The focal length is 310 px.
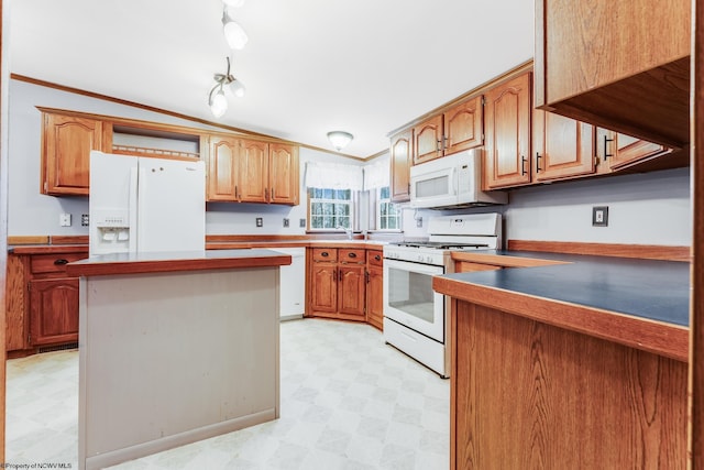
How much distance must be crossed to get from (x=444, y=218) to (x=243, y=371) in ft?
7.09

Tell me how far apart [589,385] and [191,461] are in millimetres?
1563

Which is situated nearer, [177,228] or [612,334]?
[612,334]

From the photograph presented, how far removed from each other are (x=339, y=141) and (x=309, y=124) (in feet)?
1.24

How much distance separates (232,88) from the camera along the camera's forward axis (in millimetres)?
2268

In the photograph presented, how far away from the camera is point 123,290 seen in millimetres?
1363

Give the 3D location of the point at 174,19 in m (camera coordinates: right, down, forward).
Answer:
(-1.16, -1.41, 2.03)

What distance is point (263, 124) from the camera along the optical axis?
3.59 meters

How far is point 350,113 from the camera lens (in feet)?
10.2

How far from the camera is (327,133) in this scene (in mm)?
3660

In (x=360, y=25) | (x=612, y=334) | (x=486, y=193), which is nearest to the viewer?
(x=612, y=334)

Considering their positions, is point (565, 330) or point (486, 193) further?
point (486, 193)

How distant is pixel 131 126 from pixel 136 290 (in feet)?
8.40

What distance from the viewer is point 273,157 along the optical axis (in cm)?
367

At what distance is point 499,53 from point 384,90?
920mm

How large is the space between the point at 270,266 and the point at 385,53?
1647mm

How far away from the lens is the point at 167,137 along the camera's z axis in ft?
11.5

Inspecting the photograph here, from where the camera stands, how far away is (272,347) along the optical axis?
1.65 metres

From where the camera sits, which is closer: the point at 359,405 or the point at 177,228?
the point at 359,405

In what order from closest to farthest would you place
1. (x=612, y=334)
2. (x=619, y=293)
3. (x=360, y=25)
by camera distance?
1. (x=612, y=334)
2. (x=619, y=293)
3. (x=360, y=25)

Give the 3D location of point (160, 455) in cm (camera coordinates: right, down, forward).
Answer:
(-87, 100, 141)

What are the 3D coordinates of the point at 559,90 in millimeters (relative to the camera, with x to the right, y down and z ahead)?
(400, -278, 598)

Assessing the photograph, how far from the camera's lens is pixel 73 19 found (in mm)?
2135
